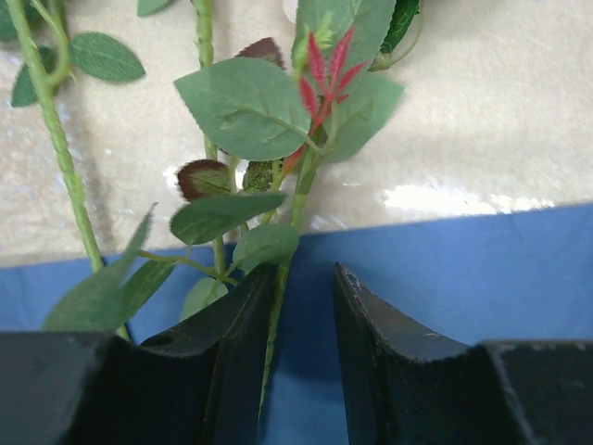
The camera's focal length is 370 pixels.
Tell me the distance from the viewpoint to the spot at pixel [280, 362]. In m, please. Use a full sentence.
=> In this image, the depth of the spot at pixel [280, 362] is roughly 0.154m.
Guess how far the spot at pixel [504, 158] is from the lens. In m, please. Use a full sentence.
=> Looking through the camera, the spot at pixel [504, 158] is about 0.144m away.
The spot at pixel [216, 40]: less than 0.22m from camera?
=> Yes
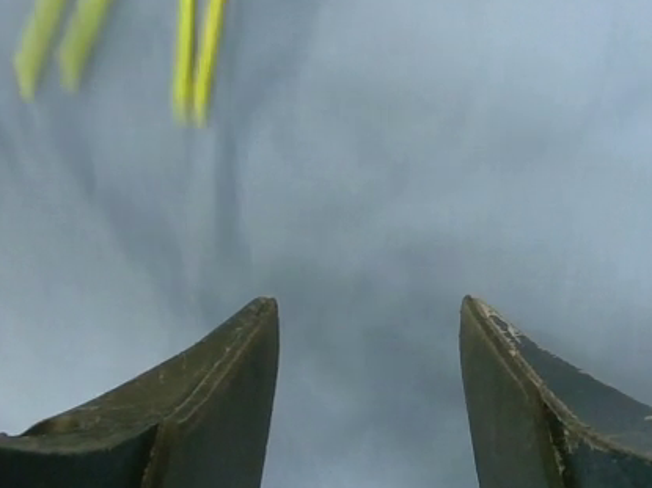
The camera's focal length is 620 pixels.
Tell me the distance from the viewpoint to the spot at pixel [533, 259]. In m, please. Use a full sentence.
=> In this image, the depth of the spot at pixel [533, 259] is roughly 0.214m.
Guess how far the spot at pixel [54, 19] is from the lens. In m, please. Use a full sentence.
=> Looking through the camera, the spot at pixel [54, 19] is about 0.241m away.
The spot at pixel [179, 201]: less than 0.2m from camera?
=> No
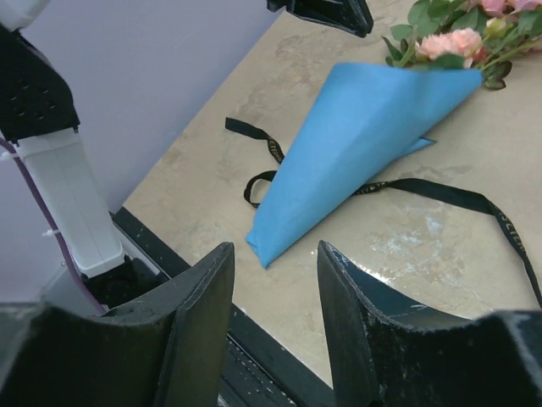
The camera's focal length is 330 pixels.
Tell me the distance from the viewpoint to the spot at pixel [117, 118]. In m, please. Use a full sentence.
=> In this image, the depth of the spot at pixel [117, 118] is roughly 0.671m.
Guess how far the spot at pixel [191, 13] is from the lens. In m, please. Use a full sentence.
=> Looking through the camera, the spot at pixel [191, 13] is about 0.695m away.
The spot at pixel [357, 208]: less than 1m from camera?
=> Yes
